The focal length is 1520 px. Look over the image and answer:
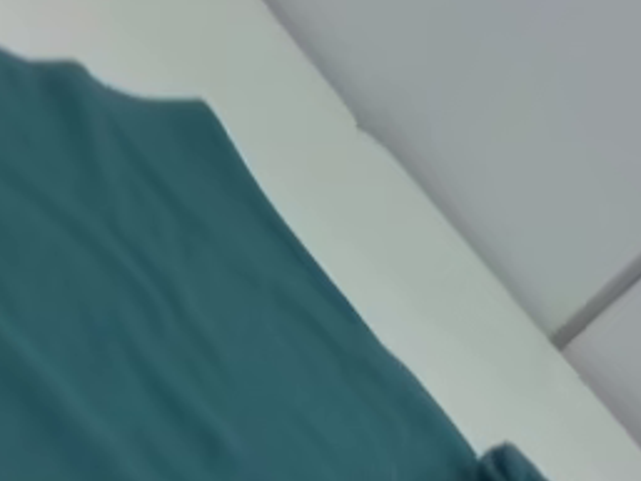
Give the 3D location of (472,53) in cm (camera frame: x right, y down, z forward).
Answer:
(10.0, -12.4, 101.4)

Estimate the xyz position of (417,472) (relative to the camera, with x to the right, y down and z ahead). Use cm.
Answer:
(3.7, 8.9, 58.0)

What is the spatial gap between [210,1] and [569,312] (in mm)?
301

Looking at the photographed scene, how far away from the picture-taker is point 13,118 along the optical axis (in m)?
0.56

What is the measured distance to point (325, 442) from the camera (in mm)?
546

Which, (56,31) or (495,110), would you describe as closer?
(56,31)

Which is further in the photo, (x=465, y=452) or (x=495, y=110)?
(x=495, y=110)

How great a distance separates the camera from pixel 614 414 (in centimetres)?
95.4

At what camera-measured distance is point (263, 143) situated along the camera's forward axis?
80.5 cm

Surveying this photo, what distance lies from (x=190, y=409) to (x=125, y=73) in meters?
0.26

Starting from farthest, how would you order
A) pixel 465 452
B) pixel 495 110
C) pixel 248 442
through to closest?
pixel 495 110, pixel 465 452, pixel 248 442

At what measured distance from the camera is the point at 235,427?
1.645 ft

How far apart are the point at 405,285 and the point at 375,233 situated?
0.05 metres

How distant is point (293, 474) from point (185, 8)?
44.7cm

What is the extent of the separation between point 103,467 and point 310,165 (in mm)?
440

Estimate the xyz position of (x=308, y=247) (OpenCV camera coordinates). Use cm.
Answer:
(-0.6, 0.4, 72.3)

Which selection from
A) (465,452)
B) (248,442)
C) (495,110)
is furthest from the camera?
(495,110)

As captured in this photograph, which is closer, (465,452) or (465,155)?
(465,452)

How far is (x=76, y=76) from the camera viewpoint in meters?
0.63

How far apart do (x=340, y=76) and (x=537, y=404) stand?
32.1 centimetres

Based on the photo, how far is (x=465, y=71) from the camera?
3.332 ft

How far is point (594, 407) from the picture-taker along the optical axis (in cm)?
92.8

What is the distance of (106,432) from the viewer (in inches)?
17.13
